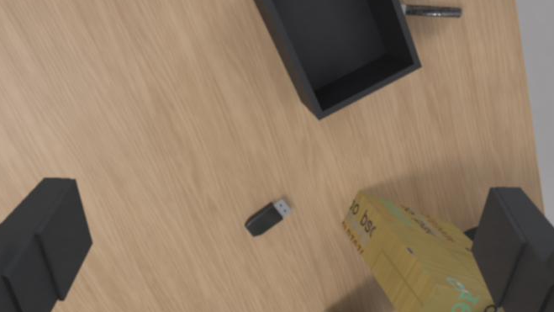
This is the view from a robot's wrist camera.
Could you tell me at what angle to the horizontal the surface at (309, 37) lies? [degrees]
0°.

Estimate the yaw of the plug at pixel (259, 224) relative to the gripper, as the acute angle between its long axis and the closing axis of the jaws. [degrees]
35°.

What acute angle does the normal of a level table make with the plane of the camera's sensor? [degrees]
67°.

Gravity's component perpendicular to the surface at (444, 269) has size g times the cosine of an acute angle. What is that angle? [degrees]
90°.

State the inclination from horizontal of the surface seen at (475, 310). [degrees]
0°.

